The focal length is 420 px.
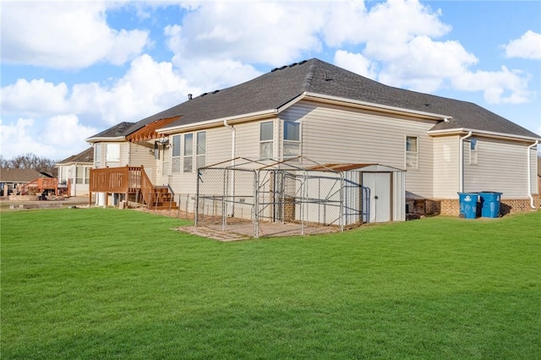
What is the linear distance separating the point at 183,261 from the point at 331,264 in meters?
2.76

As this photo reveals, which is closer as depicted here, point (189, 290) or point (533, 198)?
point (189, 290)

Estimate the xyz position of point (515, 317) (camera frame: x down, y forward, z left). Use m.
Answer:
(1.61, 4.98, -2.87)

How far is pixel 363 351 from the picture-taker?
396 cm

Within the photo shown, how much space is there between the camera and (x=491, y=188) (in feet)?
63.9

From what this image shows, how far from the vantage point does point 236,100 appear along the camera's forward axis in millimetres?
18047

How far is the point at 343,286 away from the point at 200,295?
207cm

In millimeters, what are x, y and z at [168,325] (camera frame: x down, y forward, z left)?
(1563, 4551, 1092)

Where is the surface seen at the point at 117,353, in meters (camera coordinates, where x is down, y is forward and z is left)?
(1.58, 3.87, 1.39)

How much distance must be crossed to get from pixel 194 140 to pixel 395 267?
40.8 ft

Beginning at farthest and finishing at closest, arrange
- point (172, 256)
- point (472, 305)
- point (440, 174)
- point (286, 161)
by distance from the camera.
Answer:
point (440, 174) → point (286, 161) → point (172, 256) → point (472, 305)

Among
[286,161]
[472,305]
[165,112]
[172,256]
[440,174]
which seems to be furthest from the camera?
[165,112]

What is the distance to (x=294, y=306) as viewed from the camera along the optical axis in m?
5.31

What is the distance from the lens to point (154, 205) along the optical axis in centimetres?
1927

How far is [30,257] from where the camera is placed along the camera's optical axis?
8211 mm

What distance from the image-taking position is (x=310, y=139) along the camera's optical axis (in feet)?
50.6

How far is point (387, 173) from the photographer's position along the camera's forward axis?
14.7 metres

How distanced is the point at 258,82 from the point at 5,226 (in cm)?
1171

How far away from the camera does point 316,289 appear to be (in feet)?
20.0

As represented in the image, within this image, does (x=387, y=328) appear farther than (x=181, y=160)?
No

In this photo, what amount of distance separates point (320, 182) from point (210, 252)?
6.56m

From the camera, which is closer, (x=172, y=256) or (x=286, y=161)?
(x=172, y=256)

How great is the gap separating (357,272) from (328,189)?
24.6 ft
